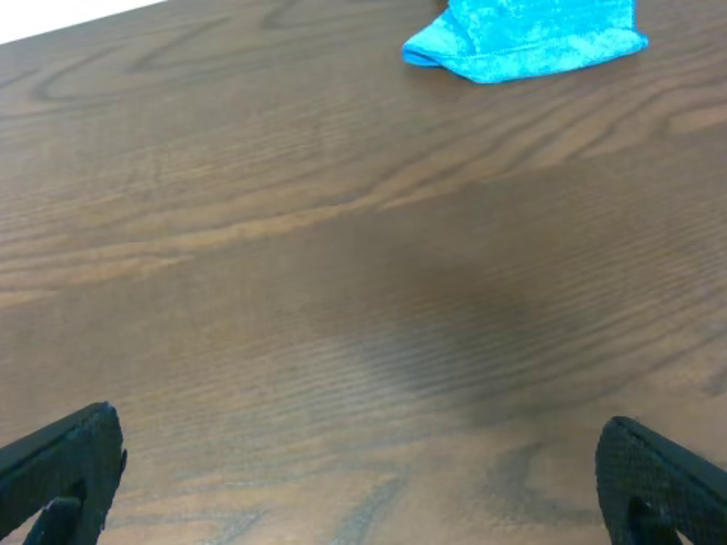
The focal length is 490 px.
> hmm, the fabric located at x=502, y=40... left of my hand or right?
Right.
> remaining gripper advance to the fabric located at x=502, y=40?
37.9cm.
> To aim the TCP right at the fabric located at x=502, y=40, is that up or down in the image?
Up.
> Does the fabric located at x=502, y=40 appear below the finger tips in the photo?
No.
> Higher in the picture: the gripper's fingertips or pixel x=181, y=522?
The gripper's fingertips.
